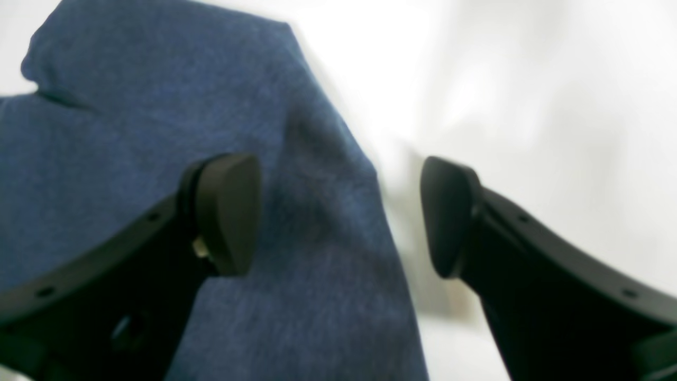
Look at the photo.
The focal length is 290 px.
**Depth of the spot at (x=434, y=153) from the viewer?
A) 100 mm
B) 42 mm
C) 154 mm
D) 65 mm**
C)

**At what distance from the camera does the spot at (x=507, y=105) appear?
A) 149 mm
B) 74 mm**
A)

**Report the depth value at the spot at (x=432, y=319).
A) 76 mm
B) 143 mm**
B)

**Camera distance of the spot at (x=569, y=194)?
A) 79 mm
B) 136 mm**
B)

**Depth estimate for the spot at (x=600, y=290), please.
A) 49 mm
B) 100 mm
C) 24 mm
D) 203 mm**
A)

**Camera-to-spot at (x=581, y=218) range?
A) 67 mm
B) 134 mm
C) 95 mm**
B)

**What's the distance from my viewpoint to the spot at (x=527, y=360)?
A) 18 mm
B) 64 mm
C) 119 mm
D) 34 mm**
B)

